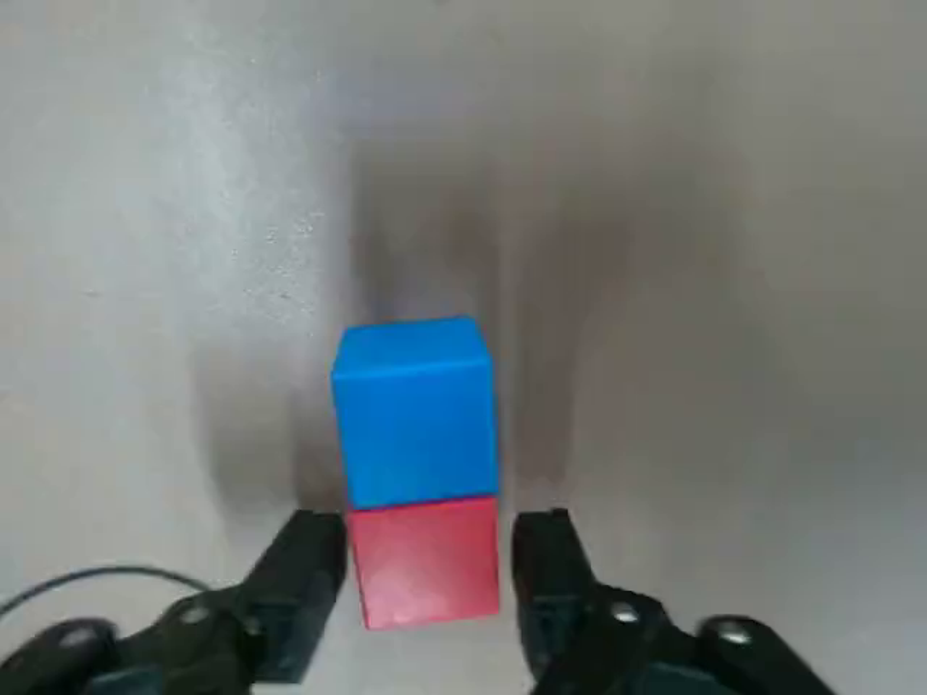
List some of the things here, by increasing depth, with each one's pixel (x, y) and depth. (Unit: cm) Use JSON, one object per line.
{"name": "blue cube", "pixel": [414, 401], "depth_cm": 12.3}
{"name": "red cube", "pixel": [416, 563], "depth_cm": 13.3}

